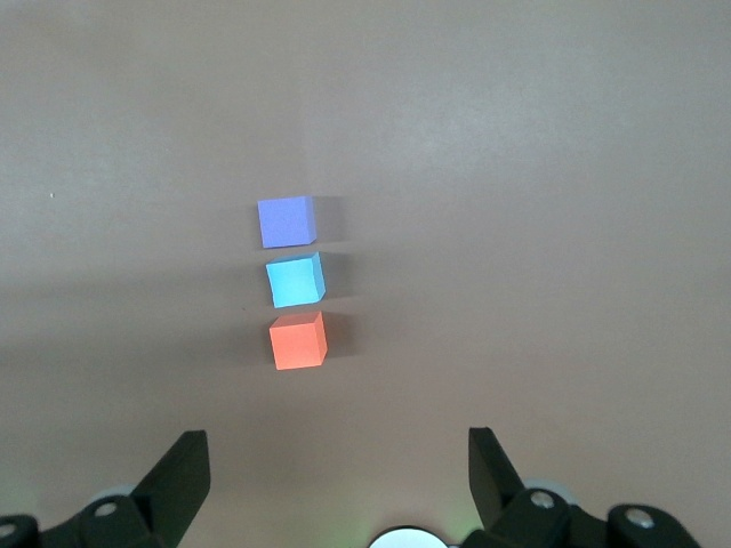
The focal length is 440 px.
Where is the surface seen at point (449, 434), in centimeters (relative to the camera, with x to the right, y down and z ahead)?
(12.4, 24.2, 67.3)

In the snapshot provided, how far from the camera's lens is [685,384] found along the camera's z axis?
0.633 meters

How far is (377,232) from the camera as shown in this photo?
0.616 m

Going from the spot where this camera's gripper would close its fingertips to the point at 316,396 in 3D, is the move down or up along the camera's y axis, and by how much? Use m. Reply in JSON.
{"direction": "down", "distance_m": 0.125}

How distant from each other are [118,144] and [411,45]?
0.423m

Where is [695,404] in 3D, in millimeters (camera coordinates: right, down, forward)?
(477, 188, 639)

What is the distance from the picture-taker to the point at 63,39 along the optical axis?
588 millimetres

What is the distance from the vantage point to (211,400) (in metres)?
0.687

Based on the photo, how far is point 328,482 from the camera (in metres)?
0.705

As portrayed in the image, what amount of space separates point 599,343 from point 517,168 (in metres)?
0.276

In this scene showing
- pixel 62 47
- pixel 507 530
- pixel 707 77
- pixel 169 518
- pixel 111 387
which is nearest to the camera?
pixel 507 530

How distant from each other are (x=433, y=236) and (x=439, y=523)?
0.464m

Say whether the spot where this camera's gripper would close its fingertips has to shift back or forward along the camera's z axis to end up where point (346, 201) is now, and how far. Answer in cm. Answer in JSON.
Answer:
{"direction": "forward", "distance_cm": 44.6}

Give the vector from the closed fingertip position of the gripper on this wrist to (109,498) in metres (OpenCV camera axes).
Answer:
(-0.052, -0.006, -0.058)

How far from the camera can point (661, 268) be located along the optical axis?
1.971 feet

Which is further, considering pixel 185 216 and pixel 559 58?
pixel 185 216

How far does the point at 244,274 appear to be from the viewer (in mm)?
641

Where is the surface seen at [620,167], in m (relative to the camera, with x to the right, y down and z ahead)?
(0.332, -0.143, 0.577)

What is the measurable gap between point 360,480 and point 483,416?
0.221m

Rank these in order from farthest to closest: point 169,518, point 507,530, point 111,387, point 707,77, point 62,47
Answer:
point 111,387, point 62,47, point 707,77, point 169,518, point 507,530

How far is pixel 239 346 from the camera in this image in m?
0.665

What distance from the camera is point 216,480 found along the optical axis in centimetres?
71.6

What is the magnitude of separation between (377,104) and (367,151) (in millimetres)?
61

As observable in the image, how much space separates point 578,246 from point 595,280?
0.055 meters

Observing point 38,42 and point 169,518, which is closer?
point 169,518

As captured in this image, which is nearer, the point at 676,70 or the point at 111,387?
the point at 676,70

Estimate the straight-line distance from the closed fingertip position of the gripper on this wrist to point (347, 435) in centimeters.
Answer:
55.4
